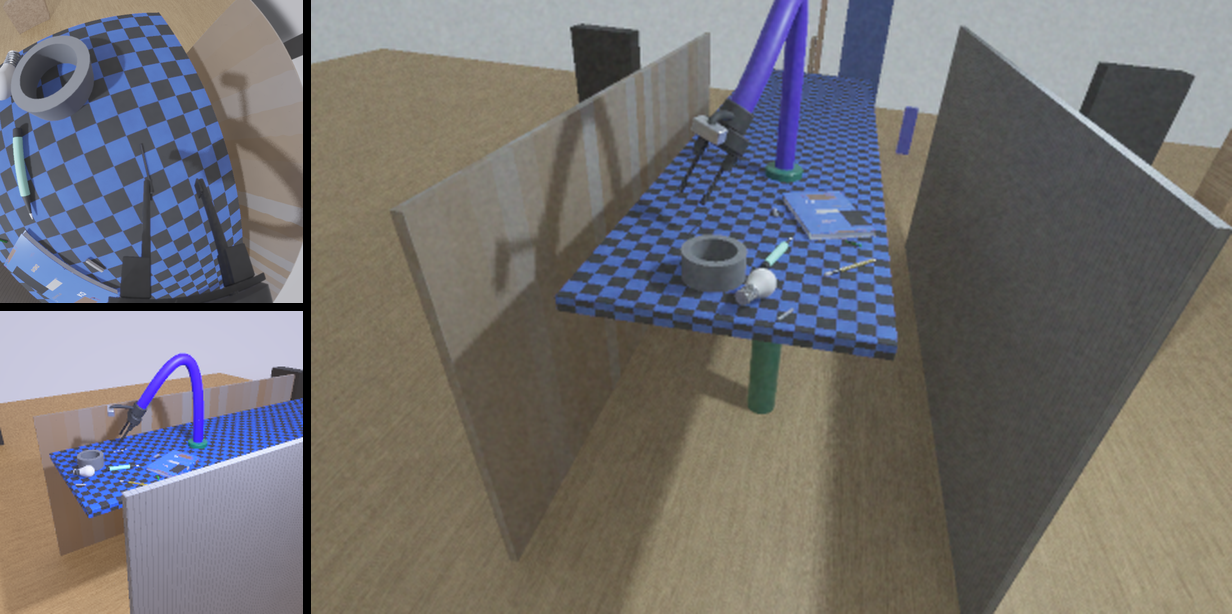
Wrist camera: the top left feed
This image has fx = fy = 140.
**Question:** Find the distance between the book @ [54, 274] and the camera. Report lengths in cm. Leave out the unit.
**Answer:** 13.7

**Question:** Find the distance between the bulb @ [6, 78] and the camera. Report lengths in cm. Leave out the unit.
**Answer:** 10.5

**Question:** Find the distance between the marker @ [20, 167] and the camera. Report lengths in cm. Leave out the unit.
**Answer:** 13.4

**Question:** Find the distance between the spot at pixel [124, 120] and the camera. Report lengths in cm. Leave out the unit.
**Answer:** 18.4

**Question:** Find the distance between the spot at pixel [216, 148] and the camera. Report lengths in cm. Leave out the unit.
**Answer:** 22.2

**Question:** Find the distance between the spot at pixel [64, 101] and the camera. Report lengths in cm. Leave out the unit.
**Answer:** 12.2

